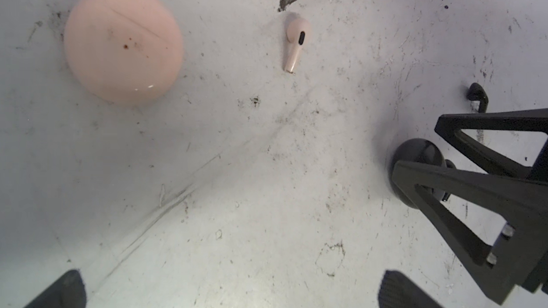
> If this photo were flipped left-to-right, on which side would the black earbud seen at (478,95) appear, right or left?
left
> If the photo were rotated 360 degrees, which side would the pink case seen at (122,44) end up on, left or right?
left
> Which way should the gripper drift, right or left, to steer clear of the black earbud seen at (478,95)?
left
